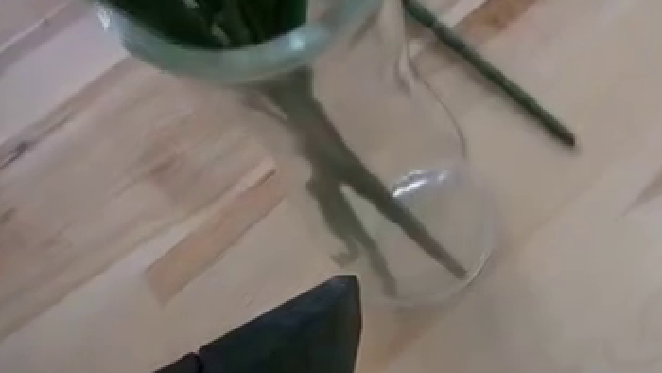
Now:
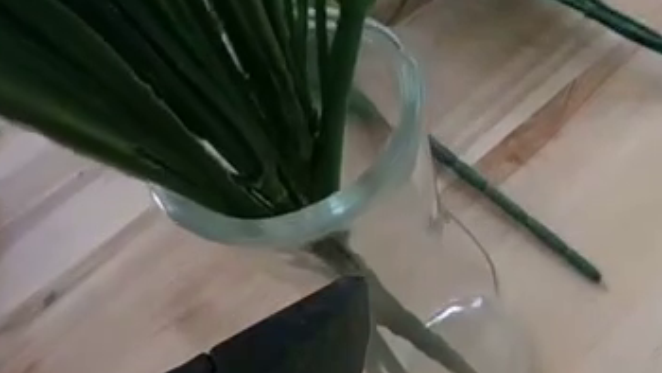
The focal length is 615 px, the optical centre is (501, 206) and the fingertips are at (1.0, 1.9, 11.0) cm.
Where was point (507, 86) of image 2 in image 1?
out of view
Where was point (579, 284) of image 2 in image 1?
[553, 146]
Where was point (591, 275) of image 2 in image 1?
[565, 138]
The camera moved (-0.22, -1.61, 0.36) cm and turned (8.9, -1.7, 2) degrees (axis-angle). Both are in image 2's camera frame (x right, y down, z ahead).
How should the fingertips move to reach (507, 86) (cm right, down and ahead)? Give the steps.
Match in image 1: out of view, so can't triangulate
Estimated depth: about 27.6 cm
Right of the camera = (x - centre x) * depth / focal length = (507 - 501) * 27.6 / 615 = 0.3 cm
Down from the camera = (y - centre y) * depth / focal length = (86 - 206) * 27.6 / 615 = -5.4 cm
Offset = (right, down, depth) - fingertips = (0.3, -5.4, 27.6) - (1.0, 1.9, 11.0) = (-0.7, -7.3, 16.6) cm
If I closed now, would that point be between the fingertips? no
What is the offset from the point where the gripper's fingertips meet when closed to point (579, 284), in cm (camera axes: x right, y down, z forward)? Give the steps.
Match in image 1: (553, 146)
Lens distortion: small
With the camera's turn undone = (553, 146) rotated by (-8.9, 1.7, -2) degrees = (571, 240)
Parallax in y = 240 - 284 = -44 px
Pixels from centre = 240 - 206 = 34 px
Depth = (focal length * move down - pixels from centre * move ahead) / parallax = (615 * (-1.61) - 34 * 0.36) / (-44) = (-990.15 - 12.24) / (-44) = -1002.39 / (-44) = 22.8 cm
Right of the camera = (x - centre x) * depth / focal length = (579 - 501) * 22.8 / 615 = 2.9 cm
Down from the camera = (y - centre y) * depth / focal length = (284 - 206) * 22.8 / 615 = 2.9 cm
Offset = (right, down, depth) - fingertips = (2.9, 2.9, 22.8) - (1.0, 1.9, 11.0) = (1.9, 1.0, 11.8) cm
If I closed now, would that point be between the fingertips? no
